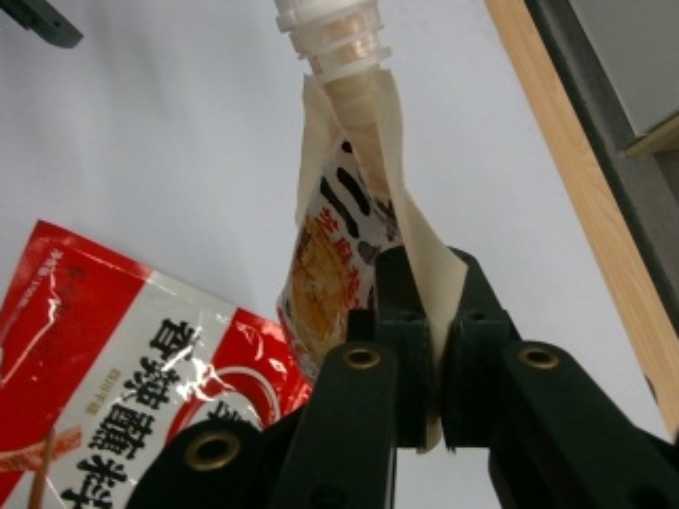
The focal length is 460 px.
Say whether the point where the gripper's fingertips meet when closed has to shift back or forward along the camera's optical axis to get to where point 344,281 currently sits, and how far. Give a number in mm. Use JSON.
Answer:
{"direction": "forward", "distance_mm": 33}

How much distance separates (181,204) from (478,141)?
27.1cm

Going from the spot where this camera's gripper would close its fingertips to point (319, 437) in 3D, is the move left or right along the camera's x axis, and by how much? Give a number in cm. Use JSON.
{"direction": "left", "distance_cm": 2.1}

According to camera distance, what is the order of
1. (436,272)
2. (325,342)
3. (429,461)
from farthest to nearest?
1. (429,461)
2. (325,342)
3. (436,272)

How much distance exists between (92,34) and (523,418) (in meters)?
0.407

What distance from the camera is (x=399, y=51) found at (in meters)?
0.439

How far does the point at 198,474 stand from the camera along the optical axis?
5.3 cm

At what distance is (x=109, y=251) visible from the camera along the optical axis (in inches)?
11.63

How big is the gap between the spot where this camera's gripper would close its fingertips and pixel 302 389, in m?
0.217

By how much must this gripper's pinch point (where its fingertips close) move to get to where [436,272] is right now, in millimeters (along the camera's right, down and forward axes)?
(-1, -3, -25)

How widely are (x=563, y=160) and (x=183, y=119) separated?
1.245ft

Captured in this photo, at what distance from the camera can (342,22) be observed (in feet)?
0.284

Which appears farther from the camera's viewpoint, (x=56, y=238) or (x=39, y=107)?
(x=39, y=107)

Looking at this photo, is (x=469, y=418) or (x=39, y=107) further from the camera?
(x=39, y=107)

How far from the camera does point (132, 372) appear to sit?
0.923ft

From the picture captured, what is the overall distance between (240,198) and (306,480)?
12.20 inches

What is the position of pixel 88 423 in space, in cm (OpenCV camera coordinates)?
(-13.7, 9.3, 26.5)

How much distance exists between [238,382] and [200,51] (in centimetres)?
26.0

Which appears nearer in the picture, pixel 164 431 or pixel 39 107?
pixel 164 431

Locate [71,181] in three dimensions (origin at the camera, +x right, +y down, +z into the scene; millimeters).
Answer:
(-174, -48, 316)

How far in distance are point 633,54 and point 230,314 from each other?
151.5 cm

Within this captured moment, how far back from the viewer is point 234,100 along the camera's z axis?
37.1 centimetres

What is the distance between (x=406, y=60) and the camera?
43.7 cm

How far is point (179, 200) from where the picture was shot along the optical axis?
331mm

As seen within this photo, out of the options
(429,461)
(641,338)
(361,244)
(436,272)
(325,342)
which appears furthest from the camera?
(641,338)

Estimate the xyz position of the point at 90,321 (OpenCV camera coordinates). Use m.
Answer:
(-0.142, 0.038, 0.277)

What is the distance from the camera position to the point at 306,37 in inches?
3.51
